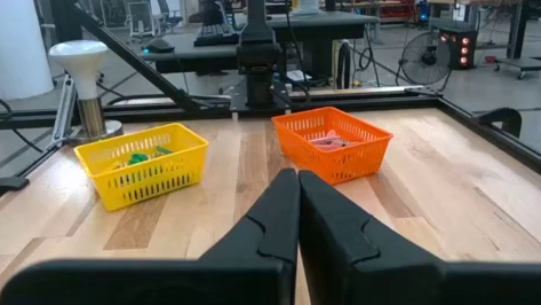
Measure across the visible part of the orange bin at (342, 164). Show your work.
Physical size ~ 17.5 cm
Opposite edges: (272, 118), (379, 166)
Size in pixels = sqrt((379 - 272)**2 + (166 - 118)**2) = 117 px
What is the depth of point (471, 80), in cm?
428.6
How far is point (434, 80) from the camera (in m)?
4.082
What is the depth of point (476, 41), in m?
5.141
